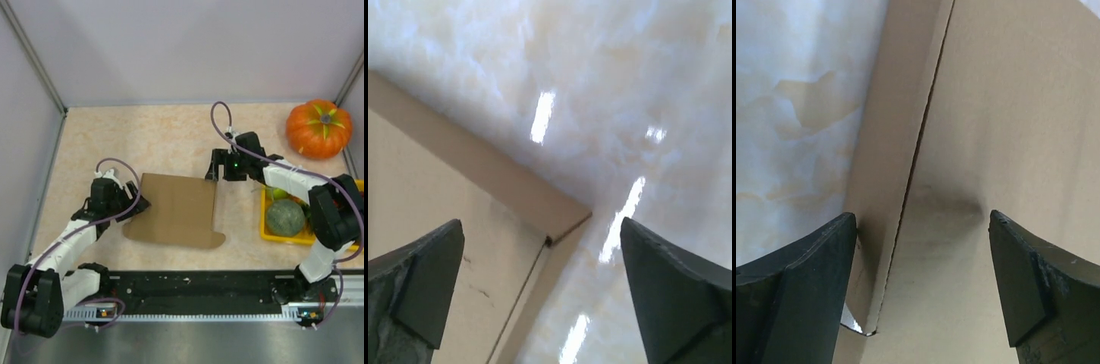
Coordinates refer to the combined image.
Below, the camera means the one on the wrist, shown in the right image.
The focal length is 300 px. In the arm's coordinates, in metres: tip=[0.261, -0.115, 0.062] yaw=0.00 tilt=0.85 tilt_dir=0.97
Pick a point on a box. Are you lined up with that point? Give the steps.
Box: at (1038, 135)
Going straight down, the gripper lands at: (921, 219)
Gap right in the image ≈ 0.065 m
Gap up in the image ≈ 0.041 m
Image right, in the arm's axes = (cos(yaw), sin(yaw)) = (cos(0.00), sin(0.00)) = (1.000, 0.000)
Image up, in the arm's axes = (-sin(yaw), cos(yaw)) = (0.000, 1.000)
Move = gap right × image right + gap up × image up = 0.065 × (1.000, 0.000) + 0.041 × (0.000, 1.000) = (0.065, 0.041) m
Goal = tip + move = (0.261, -0.115) + (0.065, 0.041) = (0.326, -0.074) m
Length of the move = √(0.065² + 0.041²) = 0.077 m
Lined up (within 0.02 m)? 0.077 ≥ 0.02, so no
